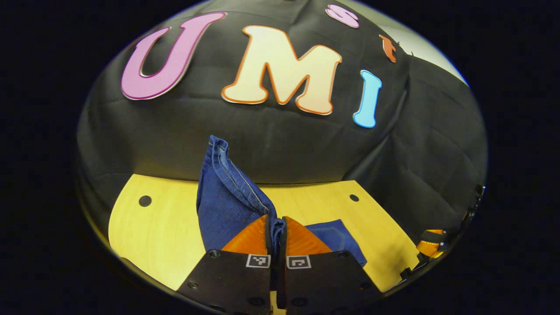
Q1. The spot at pixel (295, 132) is how far from the camera?
A1. 42 centimetres

Q2. Camera distance of the spot at pixel (338, 84)?
A2. 36 centimetres

Q3. At what distance from the camera does the spot at pixel (326, 222) appear?
A3. 41 centimetres

Q4. Guess how far the spot at pixel (191, 150) is from the lens.
A4. 35 centimetres

Q5. How far is the spot at pixel (349, 255) from me, looking through this camera?
A5. 6 centimetres

